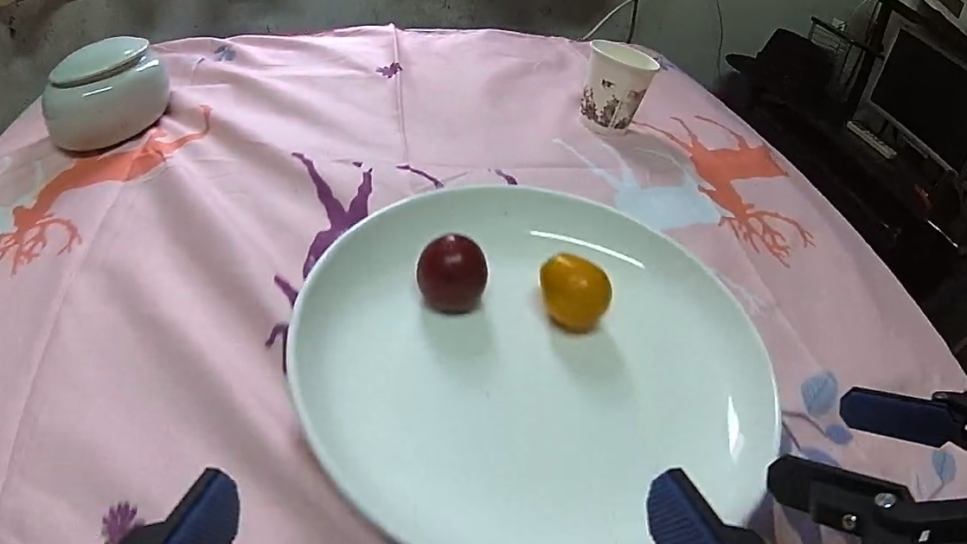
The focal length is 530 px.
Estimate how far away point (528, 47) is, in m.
0.634
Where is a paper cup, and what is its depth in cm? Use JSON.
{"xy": [619, 86], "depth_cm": 45.1}
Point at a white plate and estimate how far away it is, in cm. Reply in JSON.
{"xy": [528, 467], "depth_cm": 23.9}
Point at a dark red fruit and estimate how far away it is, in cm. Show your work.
Pixel: (452, 274)
Opposite edges: (451, 233), (451, 313)
Apparent size = 313 - 233 = 80 px
Real size ~ 4.3 cm
Distance from the camera = focal length * real size / apparent size = 530 * 4.3 / 80 = 28.5 cm
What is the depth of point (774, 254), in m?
0.380
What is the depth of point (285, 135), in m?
0.430
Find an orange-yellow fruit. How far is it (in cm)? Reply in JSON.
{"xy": [576, 291], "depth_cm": 28.3}
